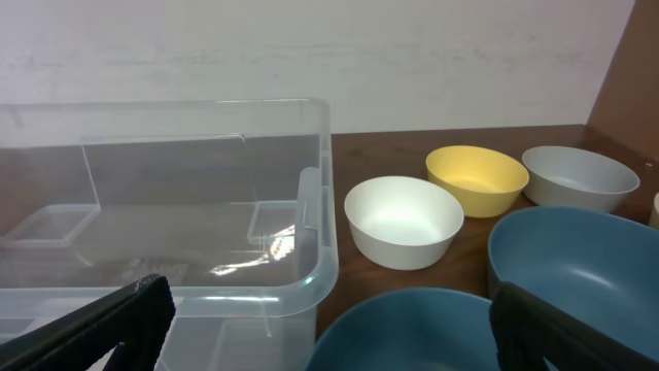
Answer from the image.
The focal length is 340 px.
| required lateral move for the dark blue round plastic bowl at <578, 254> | right |
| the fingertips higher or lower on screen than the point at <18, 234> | lower |
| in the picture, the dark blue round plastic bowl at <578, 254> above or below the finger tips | above |
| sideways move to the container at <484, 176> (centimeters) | right 21.6 |
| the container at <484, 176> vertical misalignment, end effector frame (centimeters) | down 11.0 |
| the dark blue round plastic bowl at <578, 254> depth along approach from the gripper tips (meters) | 0.200 |
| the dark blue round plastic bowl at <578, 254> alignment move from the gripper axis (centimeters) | right 24.8 and down 12.8 |
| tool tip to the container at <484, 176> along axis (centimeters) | 35.3 |
